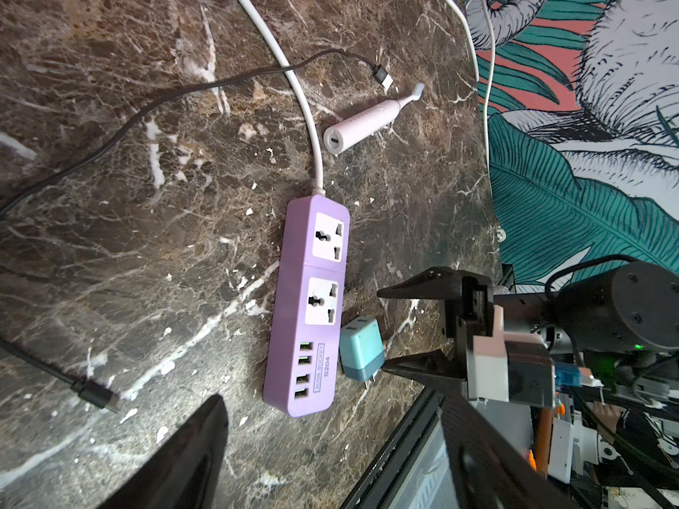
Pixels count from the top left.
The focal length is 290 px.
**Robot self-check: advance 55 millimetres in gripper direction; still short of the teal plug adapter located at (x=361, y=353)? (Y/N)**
Y

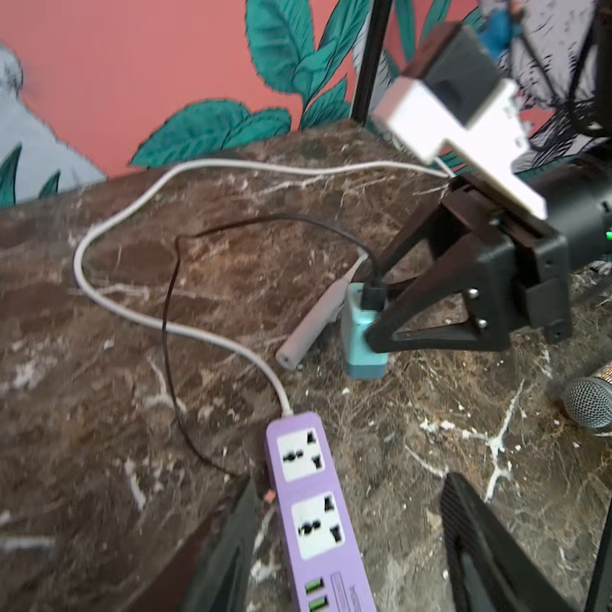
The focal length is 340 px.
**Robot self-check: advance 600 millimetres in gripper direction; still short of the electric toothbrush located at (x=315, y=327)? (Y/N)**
N

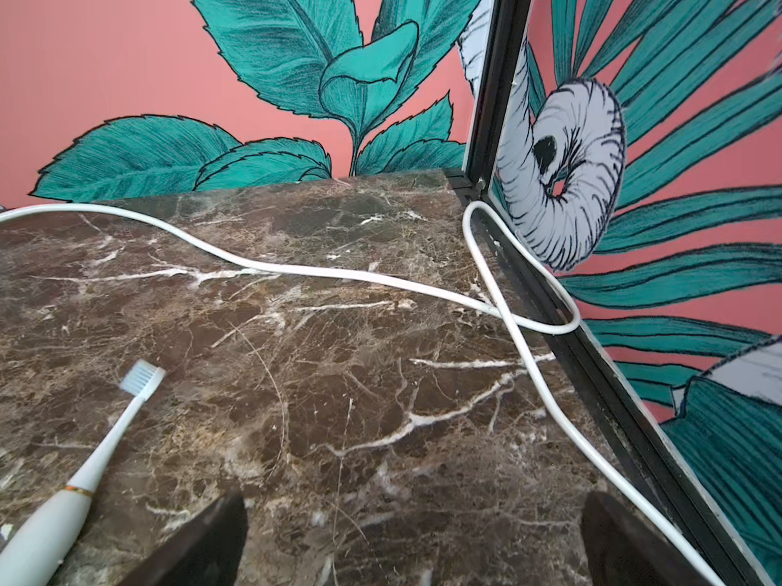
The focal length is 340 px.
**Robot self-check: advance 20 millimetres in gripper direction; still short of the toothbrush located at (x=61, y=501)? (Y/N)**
Y

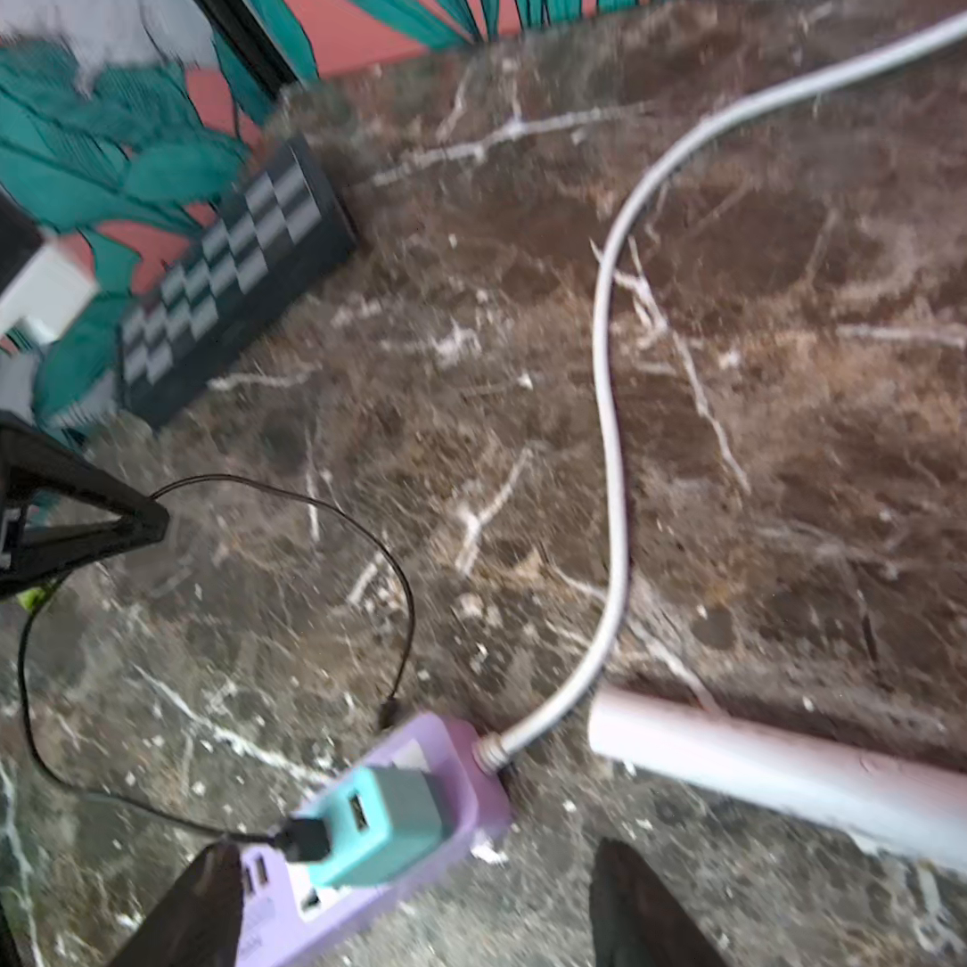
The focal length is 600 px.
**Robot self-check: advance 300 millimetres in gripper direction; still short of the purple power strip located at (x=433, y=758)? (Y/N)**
N

